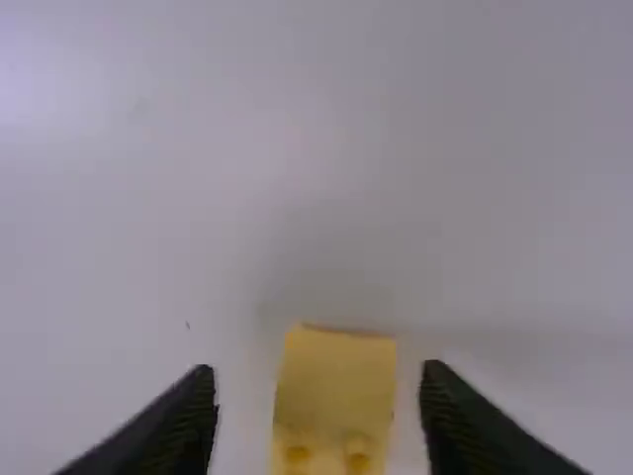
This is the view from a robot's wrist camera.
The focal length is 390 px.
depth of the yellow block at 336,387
around 97 millimeters

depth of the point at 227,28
around 95 millimeters

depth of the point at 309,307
around 115 millimeters

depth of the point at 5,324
around 135 millimeters

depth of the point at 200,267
around 116 millimeters

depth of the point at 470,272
around 104 millimeters

